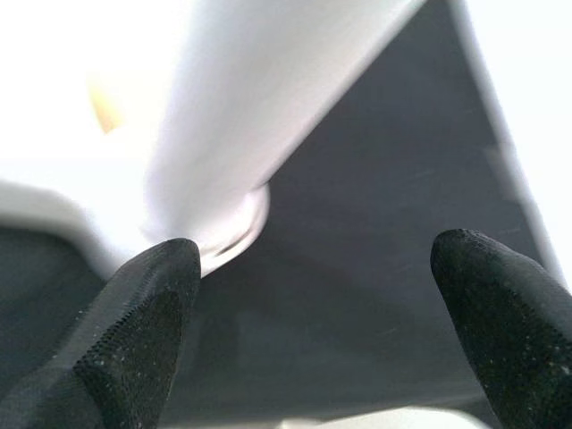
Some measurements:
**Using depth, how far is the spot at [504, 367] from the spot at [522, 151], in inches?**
12.4 in.

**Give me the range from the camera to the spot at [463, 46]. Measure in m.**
0.353 m.

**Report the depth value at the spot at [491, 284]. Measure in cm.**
7.4 cm.

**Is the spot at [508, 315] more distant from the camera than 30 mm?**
Yes.

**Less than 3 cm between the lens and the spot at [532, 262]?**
No.

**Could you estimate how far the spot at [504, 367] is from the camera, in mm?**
69 mm.

